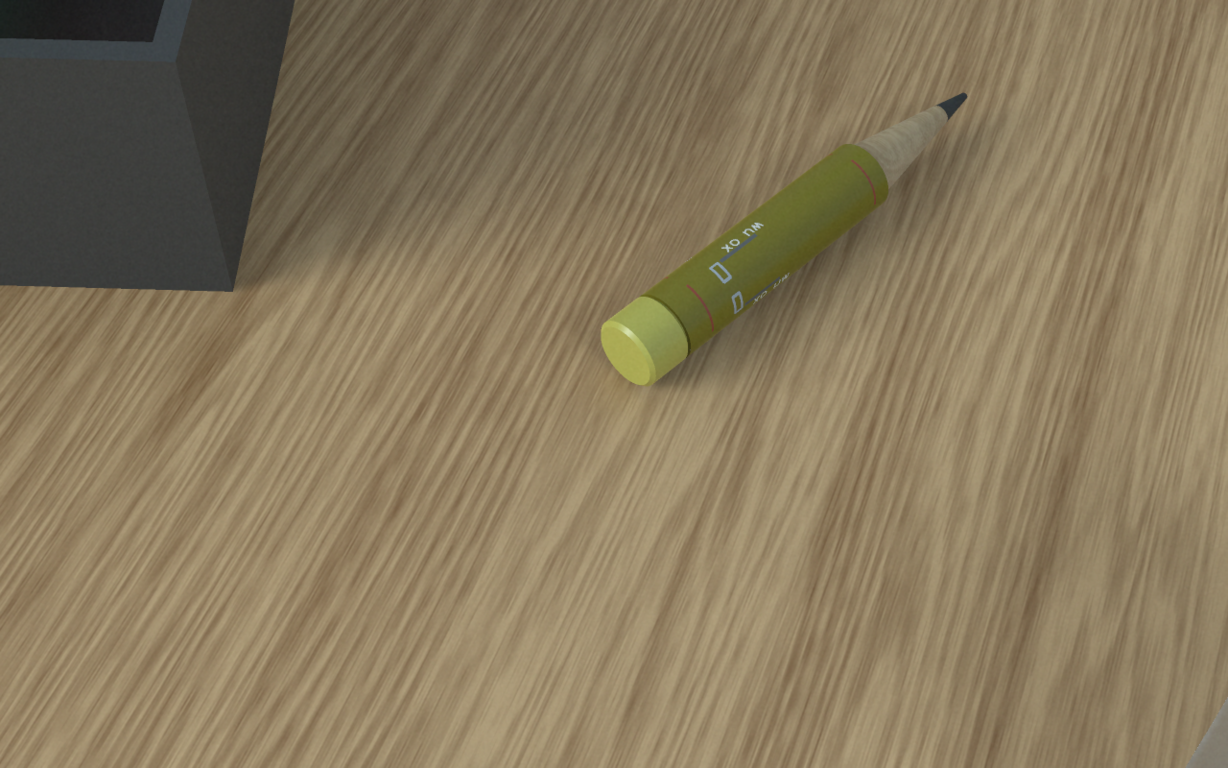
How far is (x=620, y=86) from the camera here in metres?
0.480

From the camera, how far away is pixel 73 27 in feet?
1.604

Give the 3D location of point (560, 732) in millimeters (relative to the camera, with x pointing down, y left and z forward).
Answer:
(72, 11, 363)

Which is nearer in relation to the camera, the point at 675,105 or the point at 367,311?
the point at 367,311

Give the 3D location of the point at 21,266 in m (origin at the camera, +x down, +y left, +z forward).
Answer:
(-0.029, 0.144, 0.430)

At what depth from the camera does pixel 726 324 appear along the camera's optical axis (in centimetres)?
42.0

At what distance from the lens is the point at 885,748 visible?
1.185 feet

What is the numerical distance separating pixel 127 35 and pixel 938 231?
228mm

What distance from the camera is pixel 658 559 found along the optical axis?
38.9cm

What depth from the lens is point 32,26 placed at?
1.605 feet

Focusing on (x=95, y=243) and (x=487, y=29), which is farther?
(x=487, y=29)

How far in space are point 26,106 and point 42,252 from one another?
4.9 cm

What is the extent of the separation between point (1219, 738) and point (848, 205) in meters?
0.170

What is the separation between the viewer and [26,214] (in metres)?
0.415

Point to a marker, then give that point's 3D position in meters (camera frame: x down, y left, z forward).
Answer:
[764,249], at (-0.032, -0.036, 0.422)

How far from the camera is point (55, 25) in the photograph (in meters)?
0.489

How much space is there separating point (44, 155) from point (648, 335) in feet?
0.468

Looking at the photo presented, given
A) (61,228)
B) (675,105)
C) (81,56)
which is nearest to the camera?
(81,56)
